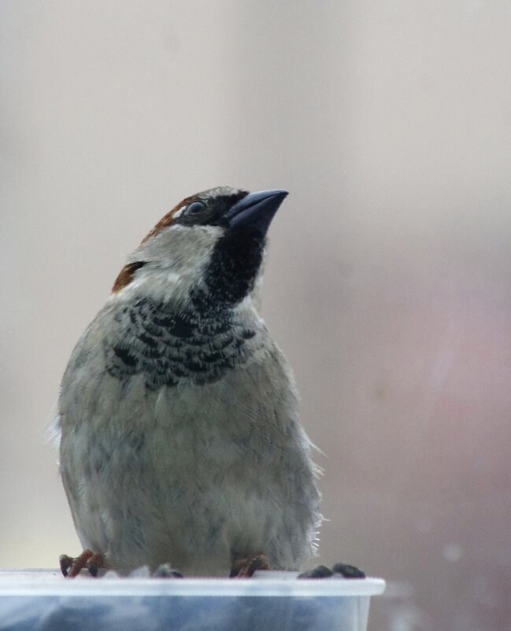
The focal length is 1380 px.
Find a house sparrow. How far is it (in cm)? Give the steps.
Location: (189, 407)
Opposite edges: (186, 573), (198, 193)
Size in the image = √((198 - 186)² + (573 - 193)²) = 380 px
Actual size ≈ 9.3 cm
Distance = focal length × actual size / size in the image = 1380 × 9.3 / 380 = 33.8 cm
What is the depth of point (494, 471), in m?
0.337
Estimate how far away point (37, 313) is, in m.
0.382
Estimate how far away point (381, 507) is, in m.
0.349
